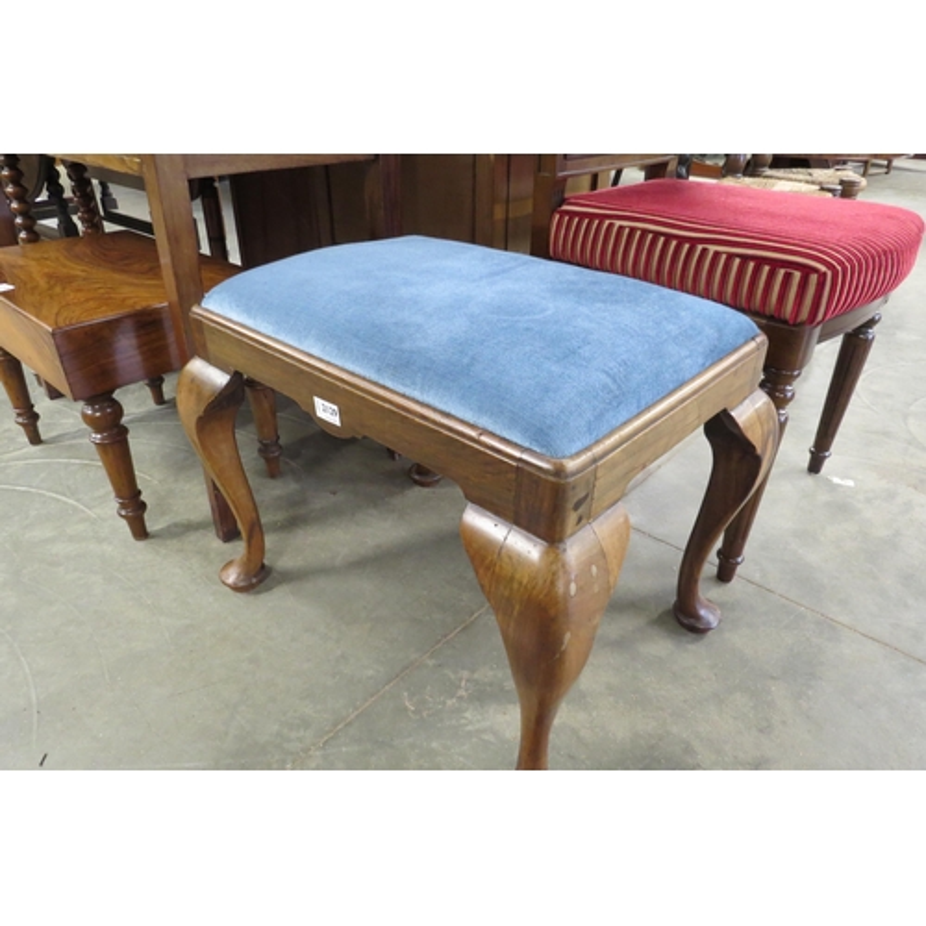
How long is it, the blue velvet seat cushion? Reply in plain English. The object referred to as the blue velvet seat cushion is roughly 473 mm long.
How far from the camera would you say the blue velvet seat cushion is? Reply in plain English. The picture puts the blue velvet seat cushion at a depth of 848 mm.
